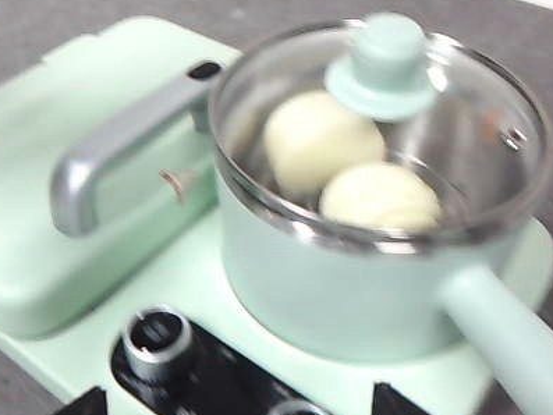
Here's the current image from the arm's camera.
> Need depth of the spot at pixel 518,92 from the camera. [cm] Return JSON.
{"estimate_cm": 32.2}
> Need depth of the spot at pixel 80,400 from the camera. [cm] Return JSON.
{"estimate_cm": 10.9}
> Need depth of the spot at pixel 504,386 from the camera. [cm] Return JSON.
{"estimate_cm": 25.1}
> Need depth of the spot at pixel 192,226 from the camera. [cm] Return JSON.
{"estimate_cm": 37.4}
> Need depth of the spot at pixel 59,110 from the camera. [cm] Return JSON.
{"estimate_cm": 40.4}
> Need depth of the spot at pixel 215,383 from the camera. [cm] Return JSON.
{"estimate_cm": 29.4}
